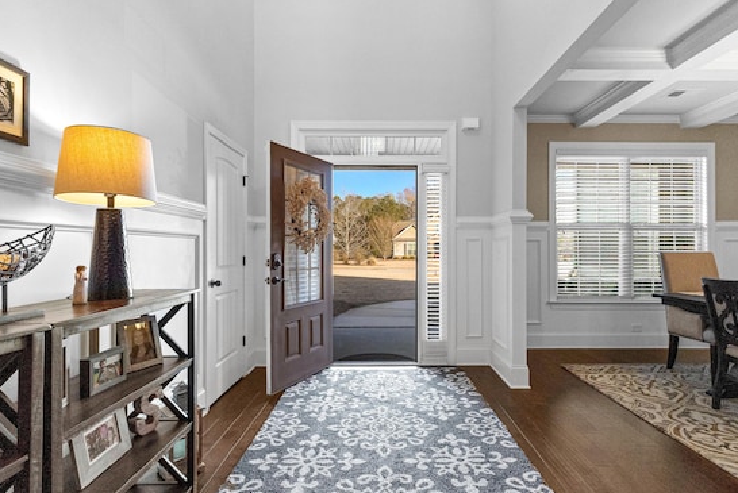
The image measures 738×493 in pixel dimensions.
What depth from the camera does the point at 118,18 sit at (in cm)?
223

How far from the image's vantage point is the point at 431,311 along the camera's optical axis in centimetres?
438

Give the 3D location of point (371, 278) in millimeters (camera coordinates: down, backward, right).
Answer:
(752, -9987, 55)

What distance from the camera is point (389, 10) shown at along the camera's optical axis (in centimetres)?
441

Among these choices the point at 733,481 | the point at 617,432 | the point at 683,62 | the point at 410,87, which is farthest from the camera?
the point at 410,87

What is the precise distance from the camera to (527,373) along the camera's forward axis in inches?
142

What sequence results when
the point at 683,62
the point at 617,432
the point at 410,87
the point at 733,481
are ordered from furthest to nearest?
the point at 410,87 > the point at 683,62 > the point at 617,432 > the point at 733,481

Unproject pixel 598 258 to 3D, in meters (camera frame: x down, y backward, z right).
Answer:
(0.15, -5.09, 2.75)

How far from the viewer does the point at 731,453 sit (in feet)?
7.81

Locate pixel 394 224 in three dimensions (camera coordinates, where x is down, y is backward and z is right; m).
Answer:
(-0.50, -10.01, 0.59)

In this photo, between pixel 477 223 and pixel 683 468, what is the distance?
2589 mm

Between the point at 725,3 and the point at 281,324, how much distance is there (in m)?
3.96

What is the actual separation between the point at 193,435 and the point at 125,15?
7.04 feet

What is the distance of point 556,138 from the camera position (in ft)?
16.7

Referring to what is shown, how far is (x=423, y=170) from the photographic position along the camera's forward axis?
437cm

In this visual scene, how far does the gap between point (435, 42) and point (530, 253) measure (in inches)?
101

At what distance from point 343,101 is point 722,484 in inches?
160

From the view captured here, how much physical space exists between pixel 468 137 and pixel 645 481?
10.5ft

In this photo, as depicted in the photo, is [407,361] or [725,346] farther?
[407,361]

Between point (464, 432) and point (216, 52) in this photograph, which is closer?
point (464, 432)

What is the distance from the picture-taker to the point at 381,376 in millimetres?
3956

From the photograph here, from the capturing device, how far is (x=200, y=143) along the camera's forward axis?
10.4 ft

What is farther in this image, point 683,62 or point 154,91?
point 683,62
